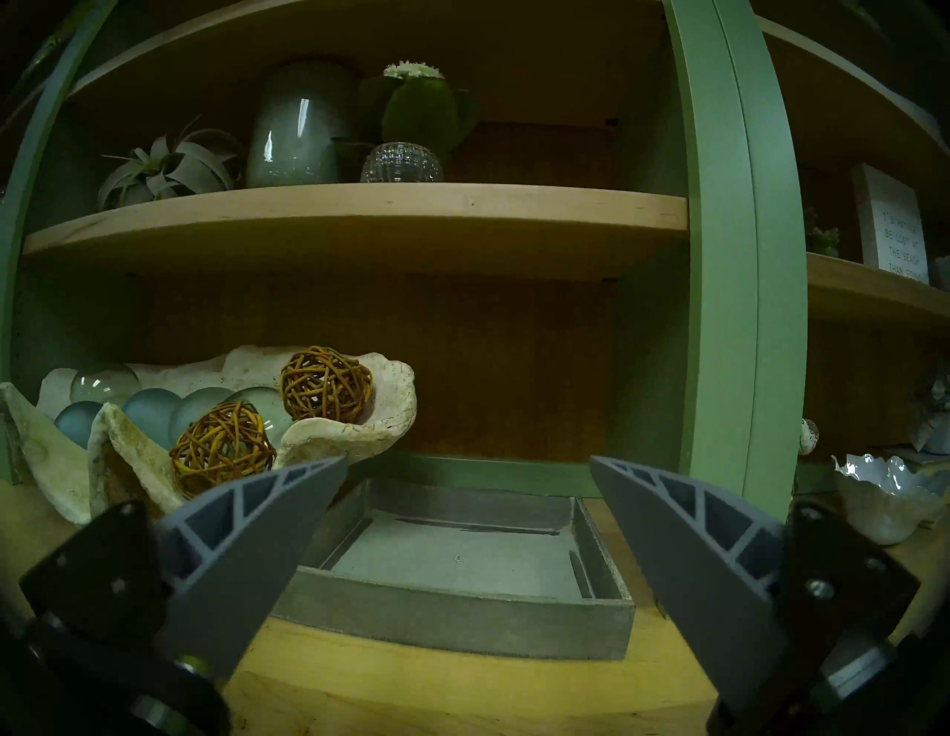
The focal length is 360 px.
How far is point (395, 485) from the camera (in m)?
0.44
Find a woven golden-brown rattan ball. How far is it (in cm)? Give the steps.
Location: (328, 384)
Endpoints: (280, 381), (373, 387)
Apparent span = √((373 - 280)² + (387 - 381)²) = 93 px
Actual span ≈ 8.4 cm
Distance from the camera = focal length × actual span / apparent span = 360 × 8.4 / 93 = 32.5 cm
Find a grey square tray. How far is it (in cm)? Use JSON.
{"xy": [506, 573], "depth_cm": 33.8}
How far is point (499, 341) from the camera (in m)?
0.57
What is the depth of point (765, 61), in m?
0.25
